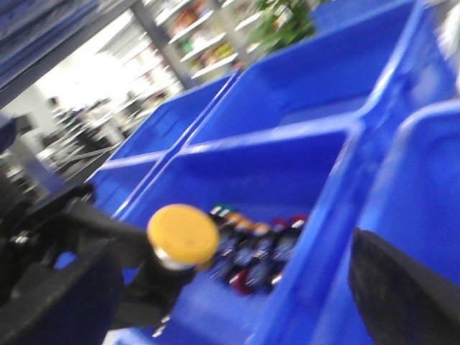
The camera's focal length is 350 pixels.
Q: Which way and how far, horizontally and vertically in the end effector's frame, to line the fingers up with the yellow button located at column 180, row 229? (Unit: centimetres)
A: Left: 2.9 cm / down: 2.9 cm.
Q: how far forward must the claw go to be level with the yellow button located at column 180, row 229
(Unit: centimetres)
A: 6.9 cm.
